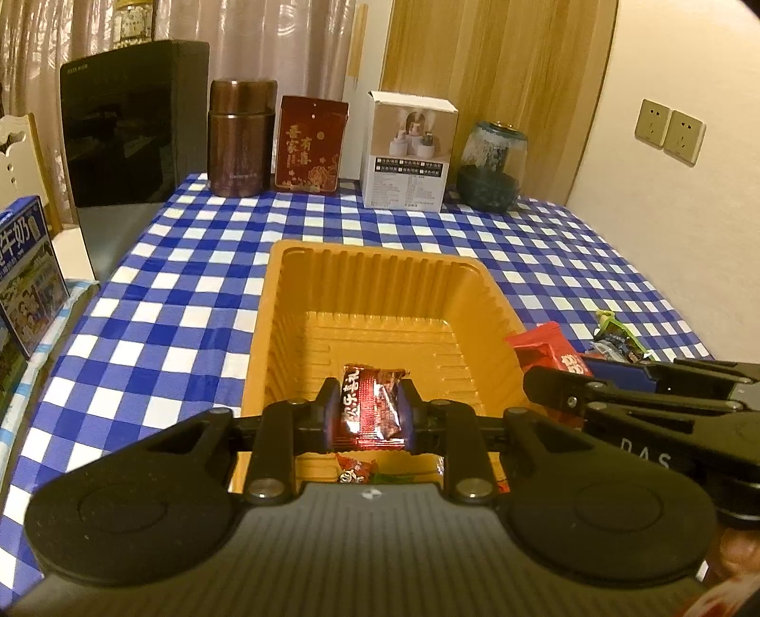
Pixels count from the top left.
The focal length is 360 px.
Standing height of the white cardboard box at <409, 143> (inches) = 7
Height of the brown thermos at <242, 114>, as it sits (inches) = 7
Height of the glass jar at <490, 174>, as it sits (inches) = 6
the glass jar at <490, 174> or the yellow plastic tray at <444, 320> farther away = glass jar
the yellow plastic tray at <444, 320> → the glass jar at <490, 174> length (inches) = 14
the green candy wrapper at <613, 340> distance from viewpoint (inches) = 14
